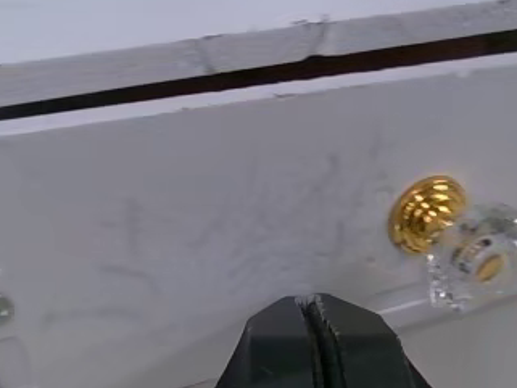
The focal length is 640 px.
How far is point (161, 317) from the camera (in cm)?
9.1
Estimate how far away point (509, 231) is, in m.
0.107
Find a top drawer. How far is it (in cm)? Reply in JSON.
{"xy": [213, 222], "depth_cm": 8.5}
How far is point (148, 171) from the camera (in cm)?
7.9
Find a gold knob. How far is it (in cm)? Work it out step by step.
Location: (430, 213)
Opposite edges: (395, 243), (455, 180)
Span in pixels = √((455 - 395)² + (243 - 180)²) = 87 px
Real span ≈ 1.3 cm
Distance = focal length · real span / span in pixels = 640 · 1.3 / 87 = 9.6 cm
